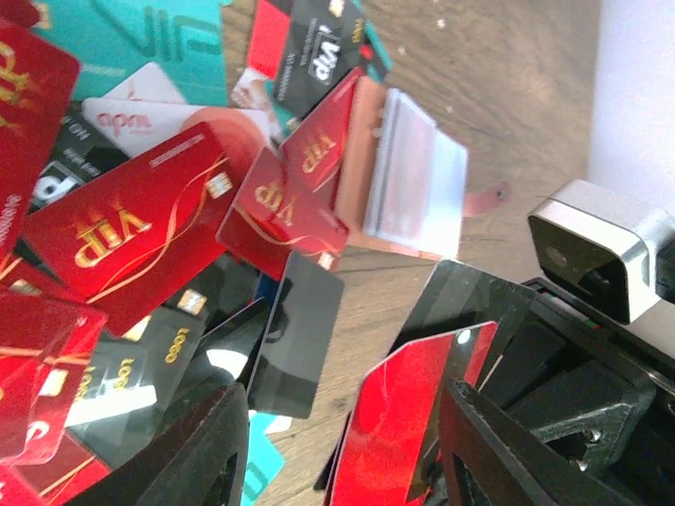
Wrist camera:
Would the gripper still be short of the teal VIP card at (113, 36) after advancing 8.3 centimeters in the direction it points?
Yes.
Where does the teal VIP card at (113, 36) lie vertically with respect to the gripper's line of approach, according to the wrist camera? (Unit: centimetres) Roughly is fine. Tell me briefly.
Looks like 8 centimeters up.
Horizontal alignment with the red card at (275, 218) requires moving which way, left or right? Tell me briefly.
Left, no doubt.
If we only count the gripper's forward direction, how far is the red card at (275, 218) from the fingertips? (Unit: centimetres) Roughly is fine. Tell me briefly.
13 centimeters along the approach axis.
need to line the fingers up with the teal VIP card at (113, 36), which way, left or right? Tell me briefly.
It's left for the teal VIP card at (113, 36).
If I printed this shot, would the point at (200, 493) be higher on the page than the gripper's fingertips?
No.
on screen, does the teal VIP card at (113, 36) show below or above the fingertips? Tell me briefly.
In the photo, the teal VIP card at (113, 36) is above the fingertips.
